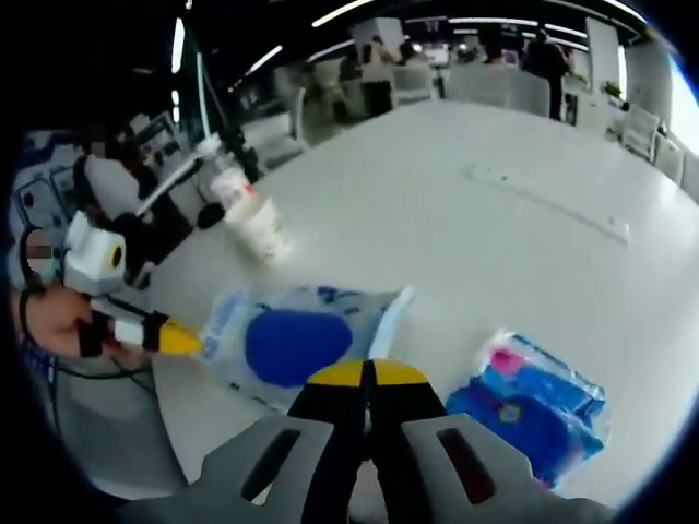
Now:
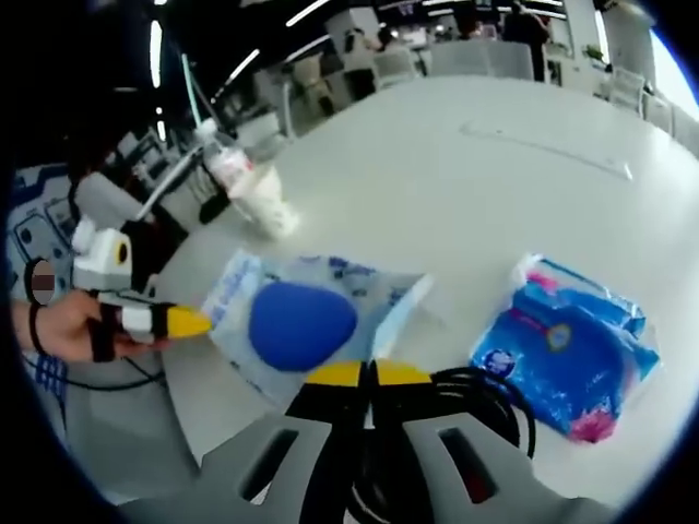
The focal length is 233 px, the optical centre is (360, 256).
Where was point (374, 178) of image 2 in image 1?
[368, 217]
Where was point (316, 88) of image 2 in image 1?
[333, 92]
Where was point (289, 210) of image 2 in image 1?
[283, 238]
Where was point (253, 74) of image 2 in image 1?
[273, 70]
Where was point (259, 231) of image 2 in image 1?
[253, 255]
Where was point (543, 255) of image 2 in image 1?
[514, 333]
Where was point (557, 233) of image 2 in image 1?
[537, 305]
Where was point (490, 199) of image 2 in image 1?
[478, 260]
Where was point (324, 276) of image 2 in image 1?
moved
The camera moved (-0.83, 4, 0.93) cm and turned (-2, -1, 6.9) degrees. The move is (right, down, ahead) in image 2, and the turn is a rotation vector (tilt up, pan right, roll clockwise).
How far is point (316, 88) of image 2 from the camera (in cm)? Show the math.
Same point in image 1: (333, 92)
Lens distortion: too large to triangulate
Depth by eye ≈ 327.9 cm
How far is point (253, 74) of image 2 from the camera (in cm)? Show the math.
Same point in image 1: (273, 70)
Lens distortion: too large to triangulate
Depth by eye ≈ 287.3 cm
